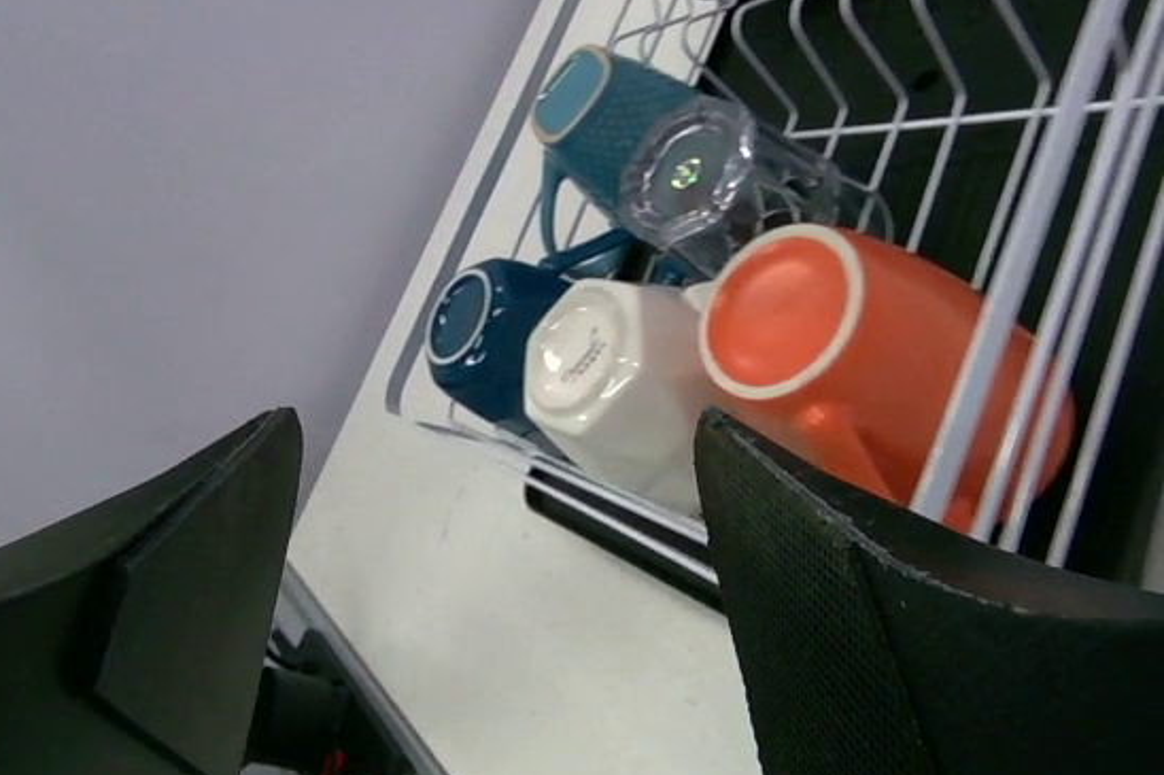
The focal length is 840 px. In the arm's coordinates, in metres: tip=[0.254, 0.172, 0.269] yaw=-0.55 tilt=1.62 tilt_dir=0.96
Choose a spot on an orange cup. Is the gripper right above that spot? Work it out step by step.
Orange cup: pixel (867, 347)
Going straight down, the gripper lands at: (1115, 712)
Gap right in the image ≈ 0.026 m, ignoring height (the point only appears left of the landing spot because of the viewpoint)
Gap up in the image ≈ 0.056 m
Image right, in the arm's axes = (cos(yaw), sin(yaw)) = (cos(-0.55), sin(-0.55)) = (0.853, -0.523)
Image up, in the arm's axes = (-sin(yaw), cos(yaw)) = (0.523, 0.853)
Move = gap right × image right + gap up × image up = 0.026 × (0.853, -0.523) + 0.056 × (0.523, 0.853) = (0.051, 0.034) m
Goal = tip + move = (0.254, 0.172) + (0.051, 0.034) = (0.305, 0.206) m
Distance to move = √(0.051² + 0.034²) = 0.061 m
Lined up (within 0.02 m)? 0.061 ≥ 0.02, so no
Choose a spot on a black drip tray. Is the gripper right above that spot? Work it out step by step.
Black drip tray: pixel (631, 555)
Going straight down, the gripper lands at: (1115, 712)
Gap right in the image ≈ -0.165 m
Gap up in the image ≈ 0.111 m
Image right, in the arm's axes = (cos(yaw), sin(yaw)) = (cos(-0.55), sin(-0.55)) = (0.853, -0.523)
Image up, in the arm's axes = (-sin(yaw), cos(yaw)) = (0.523, 0.853)
Move = gap right × image right + gap up × image up = -0.165 × (0.853, -0.523) + 0.111 × (0.523, 0.853) = (-0.083, 0.181) m
Goal = tip + move = (0.254, 0.172) + (-0.083, 0.181) = (0.171, 0.353) m
Distance to move = √((-0.083)² + 0.181²) = 0.199 m
Lined up (within 0.02 m)? 0.199 ≥ 0.02, so no
